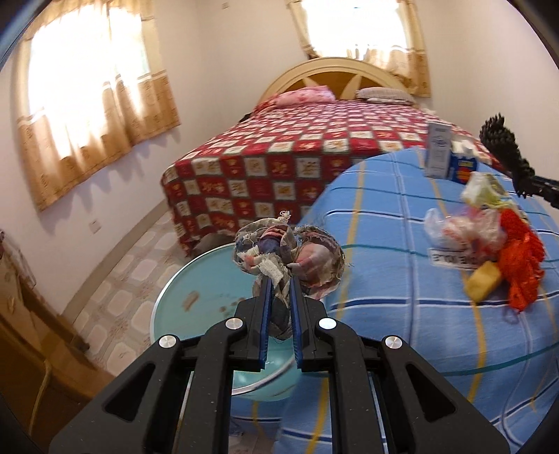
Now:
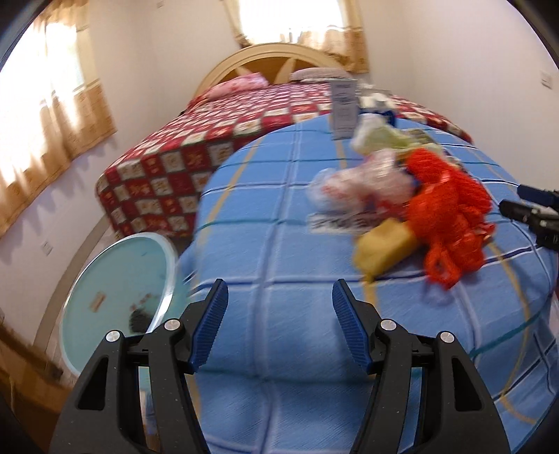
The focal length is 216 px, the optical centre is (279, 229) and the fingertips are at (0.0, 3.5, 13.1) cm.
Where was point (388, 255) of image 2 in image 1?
[488, 288]
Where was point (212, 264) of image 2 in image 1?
[365, 284]
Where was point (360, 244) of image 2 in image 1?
[471, 279]
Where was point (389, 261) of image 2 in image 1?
[487, 292]
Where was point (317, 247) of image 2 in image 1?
[441, 277]
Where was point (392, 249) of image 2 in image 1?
[491, 284]
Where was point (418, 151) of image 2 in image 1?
[507, 210]
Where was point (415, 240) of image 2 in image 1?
[501, 277]
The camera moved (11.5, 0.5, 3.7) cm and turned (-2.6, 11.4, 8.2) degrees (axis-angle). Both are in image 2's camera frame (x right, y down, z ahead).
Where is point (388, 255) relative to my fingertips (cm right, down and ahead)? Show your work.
In image 1: (488, 288)
Lens distortion: too large to triangulate
Estimated depth ≈ 14.5 cm
Right of the camera ≈ 8.1 cm
Down from the camera ≈ 1.9 cm
From the fingertips = (right, down, depth) − fingertips = (8.1, 1.9, 14.5) − (0.0, 3.5, 13.1) = (8.1, -1.6, 1.4) cm
Between the fingers? no
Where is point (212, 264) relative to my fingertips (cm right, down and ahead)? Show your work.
In image 1: (365, 284)
Lens distortion: too large to triangulate
Estimated depth ≈ 18.8 cm
Right of the camera ≈ -6.1 cm
Down from the camera ≈ 3.1 cm
From the fingertips = (right, down, depth) − fingertips = (-6.1, 3.1, 18.8) − (0.0, 3.5, 13.1) = (-6.1, -0.4, 5.7) cm
Between the fingers? no
